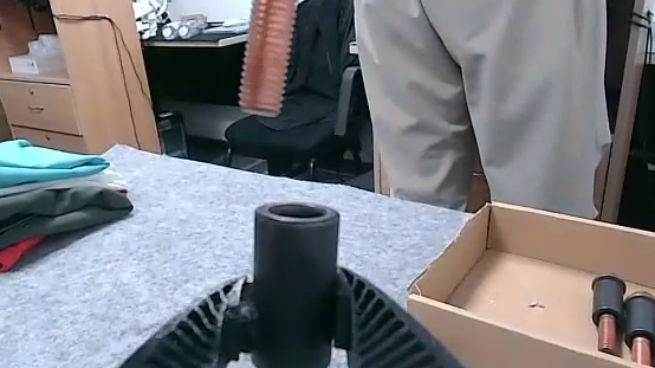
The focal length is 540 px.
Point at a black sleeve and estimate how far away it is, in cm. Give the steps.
Pixel: (296, 269)
Edge pixels: (252, 288), (336, 292)
Span in pixels = √((336 − 252)² + (292 − 288)²) = 84 px
Actual span ≈ 1.9 cm
Distance = focal length × actual span ÷ span in pixels = 540 × 1.9 ÷ 84 = 12.2 cm
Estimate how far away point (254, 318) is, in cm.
11.8
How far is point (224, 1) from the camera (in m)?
2.24
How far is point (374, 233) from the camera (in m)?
0.43
